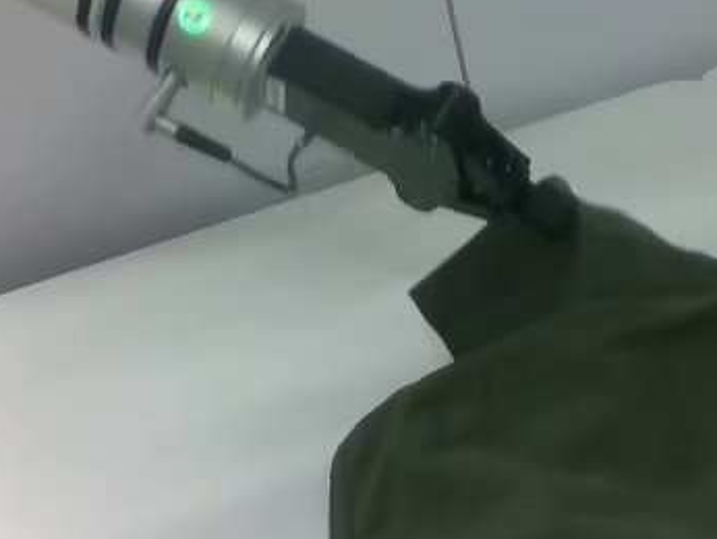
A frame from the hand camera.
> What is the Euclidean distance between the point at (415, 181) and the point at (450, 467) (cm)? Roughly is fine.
14 centimeters
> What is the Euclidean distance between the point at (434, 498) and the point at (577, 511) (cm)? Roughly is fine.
6 centimeters
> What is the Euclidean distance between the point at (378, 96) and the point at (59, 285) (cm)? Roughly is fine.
33 centimeters
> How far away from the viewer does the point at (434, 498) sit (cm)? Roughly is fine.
49 centimeters
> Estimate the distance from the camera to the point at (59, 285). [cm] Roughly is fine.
81 centimeters
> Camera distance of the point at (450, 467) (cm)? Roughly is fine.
50 centimeters
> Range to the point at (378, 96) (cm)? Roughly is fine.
56 centimeters
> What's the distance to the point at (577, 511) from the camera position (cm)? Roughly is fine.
45 centimeters
